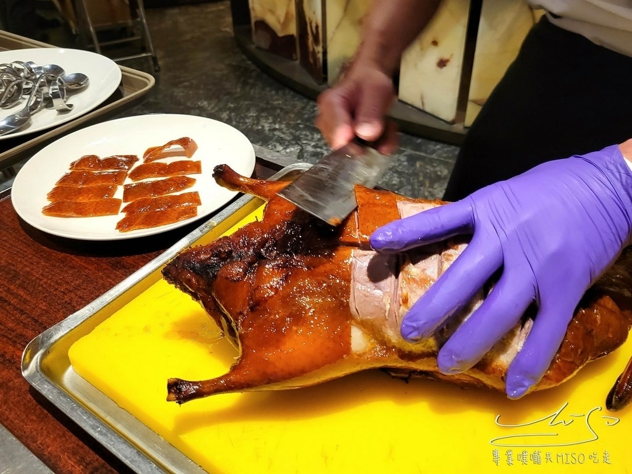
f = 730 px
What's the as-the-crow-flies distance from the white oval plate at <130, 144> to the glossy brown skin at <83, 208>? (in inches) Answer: approx. 6.0 in
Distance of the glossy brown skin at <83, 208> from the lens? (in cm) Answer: approx. 79.5 cm
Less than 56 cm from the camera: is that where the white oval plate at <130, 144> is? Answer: no
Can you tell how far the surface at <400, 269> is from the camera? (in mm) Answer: approx. 570 mm
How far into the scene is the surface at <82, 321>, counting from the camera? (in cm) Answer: approx. 64.8 cm
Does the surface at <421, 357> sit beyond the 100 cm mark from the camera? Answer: no
